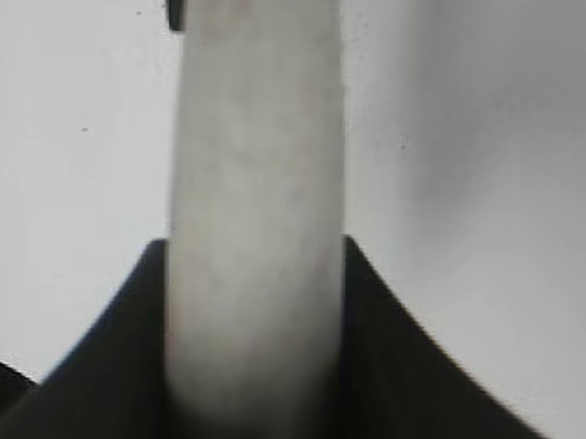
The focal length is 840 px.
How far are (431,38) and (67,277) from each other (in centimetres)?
14.2

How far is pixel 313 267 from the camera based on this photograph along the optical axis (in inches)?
3.61

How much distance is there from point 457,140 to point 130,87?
0.099 metres

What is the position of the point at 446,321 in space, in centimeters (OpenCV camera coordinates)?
(5.0, 3.3, 28.4)

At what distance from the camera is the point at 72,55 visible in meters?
0.241

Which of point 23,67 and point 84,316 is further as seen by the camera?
point 84,316

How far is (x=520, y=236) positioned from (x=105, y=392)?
0.206 m

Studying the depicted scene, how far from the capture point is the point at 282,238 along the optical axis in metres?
0.089

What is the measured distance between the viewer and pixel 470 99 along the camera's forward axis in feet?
0.801

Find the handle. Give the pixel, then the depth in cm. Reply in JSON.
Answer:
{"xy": [258, 94], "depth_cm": 8.7}

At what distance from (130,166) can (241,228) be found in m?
0.177

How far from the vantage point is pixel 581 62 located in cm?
23.7

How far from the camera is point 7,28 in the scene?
238 mm

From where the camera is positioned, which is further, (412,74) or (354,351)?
(412,74)

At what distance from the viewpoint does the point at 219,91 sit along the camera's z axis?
8.8 cm

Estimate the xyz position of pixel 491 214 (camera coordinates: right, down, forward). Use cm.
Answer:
(6.1, -0.2, 26.3)

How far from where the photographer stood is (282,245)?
0.089 meters

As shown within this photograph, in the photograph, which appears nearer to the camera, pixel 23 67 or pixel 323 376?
pixel 323 376
